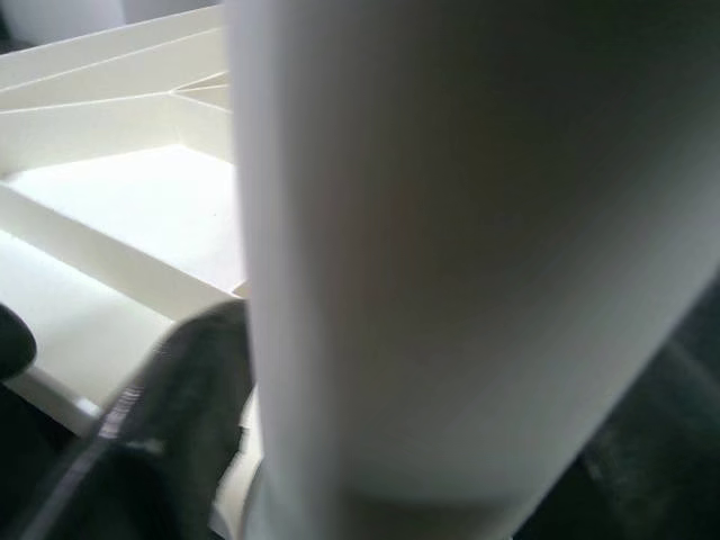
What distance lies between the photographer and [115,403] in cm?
6.6

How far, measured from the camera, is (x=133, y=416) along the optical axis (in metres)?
0.061

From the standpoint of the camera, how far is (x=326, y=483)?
0.201 ft

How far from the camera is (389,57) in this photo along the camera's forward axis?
0.041m

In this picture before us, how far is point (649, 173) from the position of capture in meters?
0.046

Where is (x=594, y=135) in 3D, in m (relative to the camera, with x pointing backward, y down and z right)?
(-0.042, -0.012, 0.022)

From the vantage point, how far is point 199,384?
0.063 m

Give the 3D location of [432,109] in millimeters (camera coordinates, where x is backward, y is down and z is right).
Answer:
(-41, -14, 6)

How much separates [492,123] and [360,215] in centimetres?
1.6

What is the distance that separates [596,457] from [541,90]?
51 millimetres

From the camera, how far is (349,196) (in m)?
0.047

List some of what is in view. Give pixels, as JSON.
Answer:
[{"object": "leg", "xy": [449, 258]}]

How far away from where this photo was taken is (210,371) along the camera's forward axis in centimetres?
6.6
